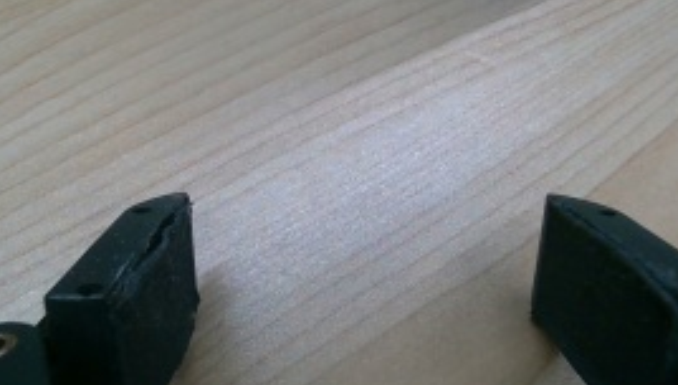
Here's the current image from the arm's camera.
For my depth test, please say which of the point at x=616, y=46 and the point at x=54, y=188 is the farther object. Format: JSON -> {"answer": "point at x=616, y=46"}
For my depth test, please say which of the pale wooden table at x=383, y=125 and the point at x=593, y=208 is the farther object. Format: JSON -> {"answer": "pale wooden table at x=383, y=125"}
For my depth test, please say which of the point at x=626, y=100 and the point at x=231, y=363 is the farther object. Format: JSON -> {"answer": "point at x=626, y=100"}
At what distance from the camera does the point at x=676, y=127 appear, in centimeters? Format: JSON -> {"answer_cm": 13.1}
